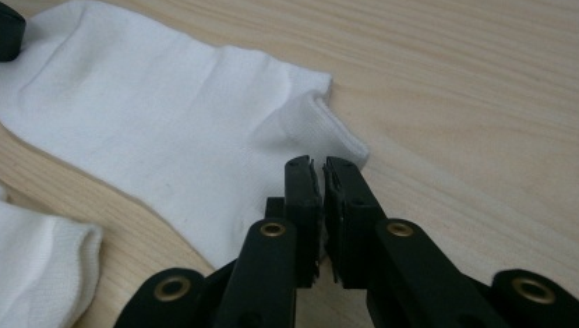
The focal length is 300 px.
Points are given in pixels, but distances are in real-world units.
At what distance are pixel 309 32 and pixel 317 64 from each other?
23mm

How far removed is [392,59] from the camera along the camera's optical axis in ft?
0.484

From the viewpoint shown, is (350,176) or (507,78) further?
(507,78)

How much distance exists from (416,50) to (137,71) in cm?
13.8

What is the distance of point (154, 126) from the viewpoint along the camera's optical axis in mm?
129

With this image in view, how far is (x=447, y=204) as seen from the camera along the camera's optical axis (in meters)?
0.113

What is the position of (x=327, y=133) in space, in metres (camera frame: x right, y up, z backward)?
(0.013, 0.010, -0.102)

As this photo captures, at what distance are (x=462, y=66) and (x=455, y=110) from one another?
0.028 m

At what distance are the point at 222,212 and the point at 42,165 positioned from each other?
91mm

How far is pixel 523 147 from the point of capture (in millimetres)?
123

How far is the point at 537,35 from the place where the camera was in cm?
15.1

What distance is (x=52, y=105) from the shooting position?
0.456ft

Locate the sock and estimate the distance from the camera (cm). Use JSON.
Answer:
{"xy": [156, 122], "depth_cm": 13.1}

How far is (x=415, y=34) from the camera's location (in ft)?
0.507

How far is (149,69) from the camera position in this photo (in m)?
0.147

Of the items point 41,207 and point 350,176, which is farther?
point 41,207

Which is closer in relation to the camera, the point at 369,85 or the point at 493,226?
the point at 493,226

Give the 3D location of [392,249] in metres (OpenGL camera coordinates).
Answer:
(0.021, -0.017, -0.061)
